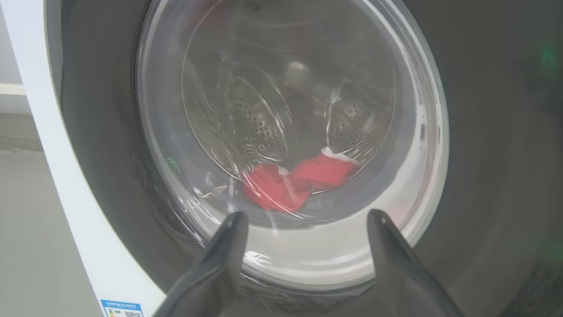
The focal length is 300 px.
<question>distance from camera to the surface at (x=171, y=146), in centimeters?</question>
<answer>40.0cm</answer>
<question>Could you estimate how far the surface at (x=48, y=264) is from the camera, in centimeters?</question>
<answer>79.3cm</answer>
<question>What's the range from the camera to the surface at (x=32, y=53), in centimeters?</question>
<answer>35.0cm</answer>
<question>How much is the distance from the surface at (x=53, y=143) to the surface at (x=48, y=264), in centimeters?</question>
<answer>59.6cm</answer>
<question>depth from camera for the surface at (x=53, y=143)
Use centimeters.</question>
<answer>39.3cm</answer>
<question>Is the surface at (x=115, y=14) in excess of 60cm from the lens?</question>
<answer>No</answer>
